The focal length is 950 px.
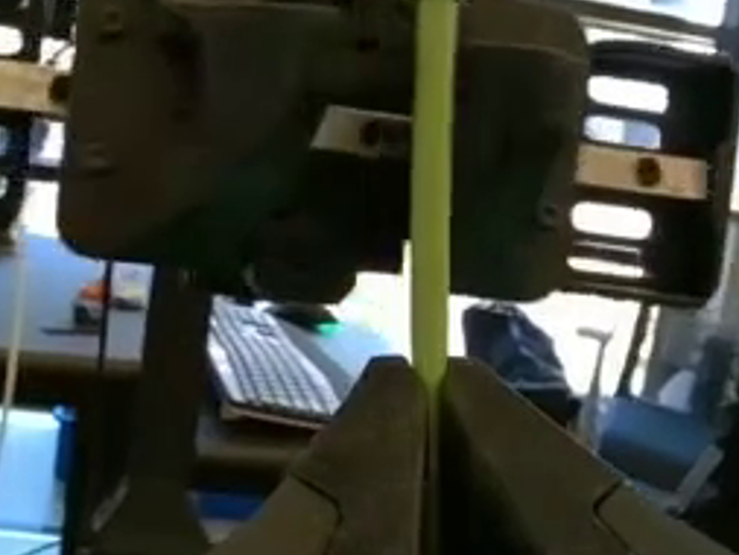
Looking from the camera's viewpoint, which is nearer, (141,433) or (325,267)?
(325,267)

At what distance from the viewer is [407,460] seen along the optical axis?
3.09 inches

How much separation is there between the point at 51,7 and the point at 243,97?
44 mm

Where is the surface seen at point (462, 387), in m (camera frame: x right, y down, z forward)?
(0.009, 0.011, 0.095)

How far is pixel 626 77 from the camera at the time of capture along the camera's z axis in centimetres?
19.9

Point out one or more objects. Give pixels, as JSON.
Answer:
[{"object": "upright stem", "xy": [427, 141]}]

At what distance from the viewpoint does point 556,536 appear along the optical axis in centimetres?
6.6

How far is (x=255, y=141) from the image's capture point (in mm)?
164

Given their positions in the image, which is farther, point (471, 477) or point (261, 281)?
point (261, 281)

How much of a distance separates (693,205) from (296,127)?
3.77 inches

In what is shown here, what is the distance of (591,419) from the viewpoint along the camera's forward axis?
3.04 metres

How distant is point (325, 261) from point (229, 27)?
1.74 inches

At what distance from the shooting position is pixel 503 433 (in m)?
0.08

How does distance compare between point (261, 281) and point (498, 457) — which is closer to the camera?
point (498, 457)

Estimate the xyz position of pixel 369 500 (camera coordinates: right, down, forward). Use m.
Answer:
(0.000, 0.016, 0.071)

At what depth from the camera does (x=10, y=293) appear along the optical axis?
1057 mm

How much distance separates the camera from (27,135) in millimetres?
174

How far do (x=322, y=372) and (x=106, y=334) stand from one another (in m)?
0.30
